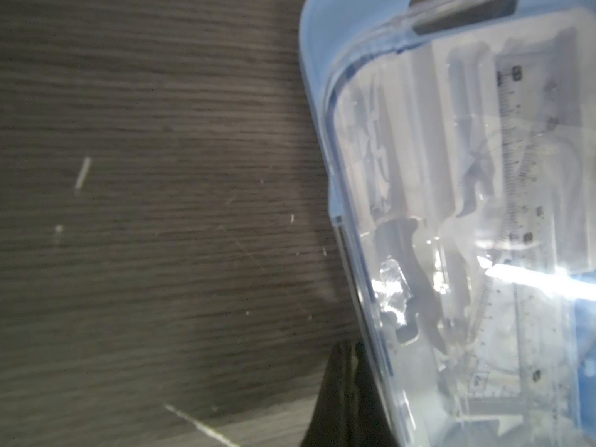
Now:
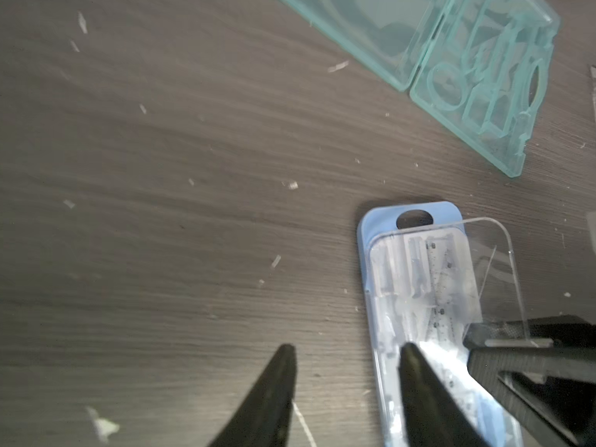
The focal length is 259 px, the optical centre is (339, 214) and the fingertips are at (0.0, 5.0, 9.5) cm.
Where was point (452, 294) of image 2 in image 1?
[555, 196]
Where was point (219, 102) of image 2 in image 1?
out of view
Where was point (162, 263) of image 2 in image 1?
out of view
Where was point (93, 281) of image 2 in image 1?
out of view
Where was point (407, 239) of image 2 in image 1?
[445, 57]
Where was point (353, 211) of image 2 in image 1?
[278, 3]
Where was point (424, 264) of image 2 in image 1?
[488, 127]
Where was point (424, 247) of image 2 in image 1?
[492, 79]
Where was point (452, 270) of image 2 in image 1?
[558, 137]
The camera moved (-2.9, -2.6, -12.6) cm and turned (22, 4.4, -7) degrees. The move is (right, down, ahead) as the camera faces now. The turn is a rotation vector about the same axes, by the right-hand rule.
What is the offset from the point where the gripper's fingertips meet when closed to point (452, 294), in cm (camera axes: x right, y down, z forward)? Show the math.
Same point in image 1: (555, 196)
Lens distortion: small
Corrected for the turn = (555, 196) rotated by (-22, -4.4, 7) degrees = (531, 322)
Disparity in x = 531 - 452 = 79 px
Pixels from centre = 531 - 339 = 192 px
Depth = (focal length * move right - pixels from centre * move ahead) / disparity = (259 * (-2.9) - 192 * (-12.6)) / 79 = (-751.1 - (-2419.2)) / 79 = 1668.1 / 79 = 21.1 cm
Right of the camera ~ 9.2 cm
Down from the camera ~ 6.2 cm
Offset = (right, down, depth) - fingertips = (9.2, 6.2, 21.1) - (0.0, 5.0, 9.5) = (9.2, 1.2, 11.6) cm
Would the fingertips close on that exact spot? no
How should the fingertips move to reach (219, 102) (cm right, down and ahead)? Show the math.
Same point in image 1: out of view, so can't triangulate
Depth ~ 19.5 cm
Right of the camera ~ -9.1 cm
Down from the camera ~ -7.9 cm
Offset = (right, down, depth) - fingertips = (-9.1, -7.9, 19.5) - (0.0, 5.0, 9.5) = (-9.1, -12.9, 10.0) cm
Would the fingertips close on that exact spot? no
